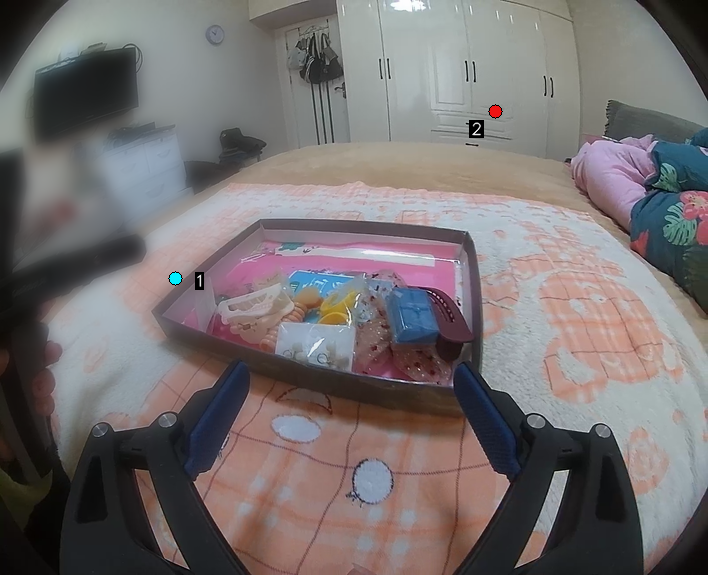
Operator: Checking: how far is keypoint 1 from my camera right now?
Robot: Depth: 33.9 cm.
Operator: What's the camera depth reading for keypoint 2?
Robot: Its depth is about 181.5 cm.
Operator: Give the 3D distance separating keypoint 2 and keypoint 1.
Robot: About 269.2 cm apart.
